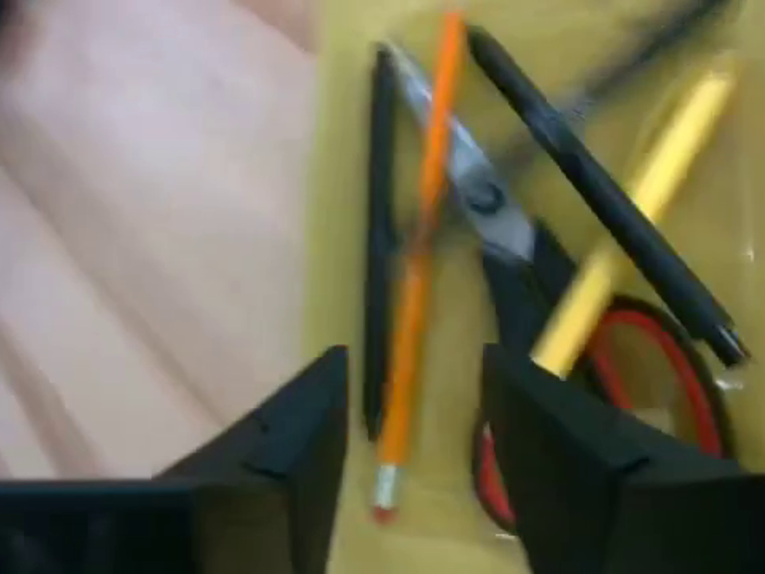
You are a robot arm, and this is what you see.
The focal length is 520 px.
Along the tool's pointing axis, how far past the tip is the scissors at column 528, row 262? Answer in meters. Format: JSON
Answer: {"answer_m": 0.067}
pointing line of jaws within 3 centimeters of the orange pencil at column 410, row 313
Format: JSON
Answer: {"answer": true}
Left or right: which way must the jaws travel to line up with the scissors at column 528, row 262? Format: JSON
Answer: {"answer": "right"}
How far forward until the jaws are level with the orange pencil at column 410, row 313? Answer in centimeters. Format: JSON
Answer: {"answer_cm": 7.6}
